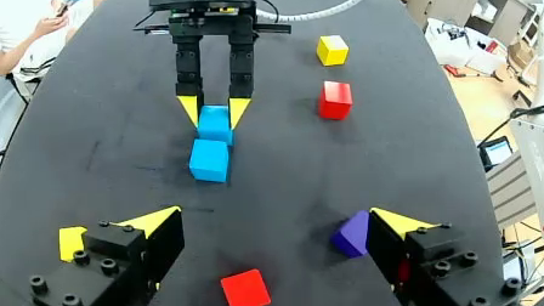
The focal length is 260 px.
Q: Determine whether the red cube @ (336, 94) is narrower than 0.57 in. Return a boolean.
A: false
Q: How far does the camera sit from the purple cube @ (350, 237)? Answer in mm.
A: approx. 185 mm
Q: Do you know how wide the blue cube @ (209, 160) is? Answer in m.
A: approx. 0.034 m
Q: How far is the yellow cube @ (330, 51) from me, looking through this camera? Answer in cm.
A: approx. 32.0 cm
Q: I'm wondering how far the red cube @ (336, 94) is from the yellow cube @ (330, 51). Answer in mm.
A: approx. 77 mm
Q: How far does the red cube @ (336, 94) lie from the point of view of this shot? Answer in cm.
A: approx. 27.3 cm
